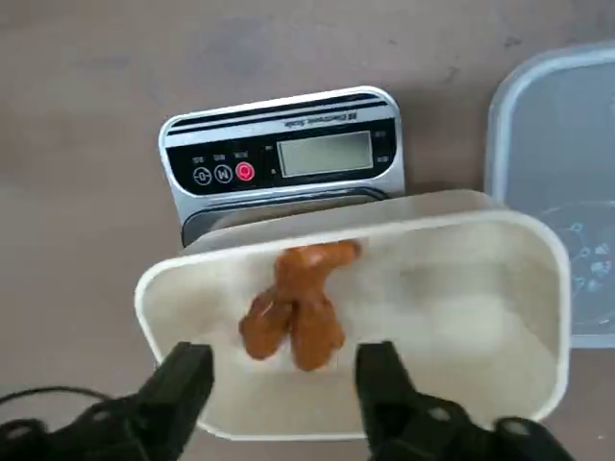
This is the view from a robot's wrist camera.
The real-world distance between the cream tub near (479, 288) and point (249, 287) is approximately 0.137 metres.
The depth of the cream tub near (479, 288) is 0.213 metres.
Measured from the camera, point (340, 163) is 0.219 metres away.
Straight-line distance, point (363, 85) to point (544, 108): 0.102 metres.
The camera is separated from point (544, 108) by 0.206 metres.
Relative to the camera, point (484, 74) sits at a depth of 0.205 metres.
